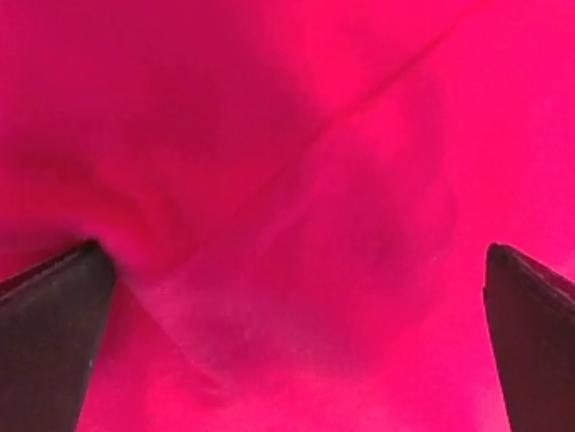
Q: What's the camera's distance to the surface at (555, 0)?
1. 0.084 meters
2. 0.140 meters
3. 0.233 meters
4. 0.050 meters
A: 2.
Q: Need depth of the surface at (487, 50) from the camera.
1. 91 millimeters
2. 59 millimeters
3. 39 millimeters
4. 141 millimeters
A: 4.
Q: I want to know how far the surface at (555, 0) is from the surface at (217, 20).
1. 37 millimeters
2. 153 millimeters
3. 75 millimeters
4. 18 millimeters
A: 3.
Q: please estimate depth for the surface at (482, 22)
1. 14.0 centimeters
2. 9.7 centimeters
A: 1.
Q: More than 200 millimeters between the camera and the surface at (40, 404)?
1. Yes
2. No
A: 2.
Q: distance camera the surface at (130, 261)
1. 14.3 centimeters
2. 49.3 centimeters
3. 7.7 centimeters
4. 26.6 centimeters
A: 1.
